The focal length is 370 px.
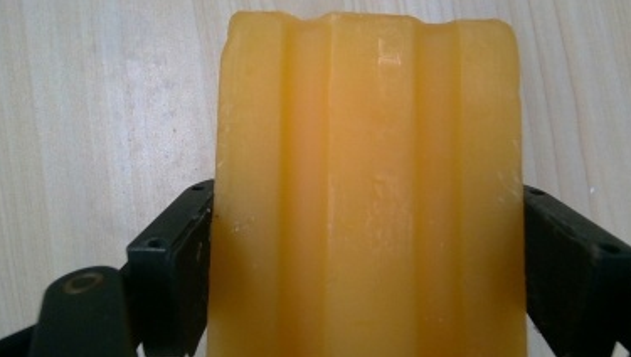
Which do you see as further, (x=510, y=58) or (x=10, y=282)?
(x=10, y=282)

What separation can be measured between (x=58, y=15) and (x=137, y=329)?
0.182 metres

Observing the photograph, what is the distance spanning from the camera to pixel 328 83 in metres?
0.080

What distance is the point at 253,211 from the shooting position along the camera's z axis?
0.259 feet

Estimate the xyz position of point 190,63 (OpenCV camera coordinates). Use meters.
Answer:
(-0.061, -0.057, 0.180)

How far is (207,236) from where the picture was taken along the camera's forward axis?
0.264ft

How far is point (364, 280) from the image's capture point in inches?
3.00

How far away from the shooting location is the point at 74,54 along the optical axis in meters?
0.180

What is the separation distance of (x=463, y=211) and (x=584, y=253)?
0.022 m

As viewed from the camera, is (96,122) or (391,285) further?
(96,122)

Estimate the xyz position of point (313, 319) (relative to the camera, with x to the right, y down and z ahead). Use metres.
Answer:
(0.000, 0.029, 0.077)

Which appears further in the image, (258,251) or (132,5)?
(132,5)

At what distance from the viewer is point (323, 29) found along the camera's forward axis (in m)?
0.081

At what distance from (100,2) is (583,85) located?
0.807 ft

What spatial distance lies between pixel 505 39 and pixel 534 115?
0.386ft

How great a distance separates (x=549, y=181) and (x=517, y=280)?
12.5 cm

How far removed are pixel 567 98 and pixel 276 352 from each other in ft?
0.612

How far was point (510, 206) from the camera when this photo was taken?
0.079 m

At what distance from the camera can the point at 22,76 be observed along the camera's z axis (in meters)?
0.179

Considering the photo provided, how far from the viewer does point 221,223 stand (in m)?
0.080

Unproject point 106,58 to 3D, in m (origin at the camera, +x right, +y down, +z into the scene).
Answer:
(-0.102, -0.059, 0.180)
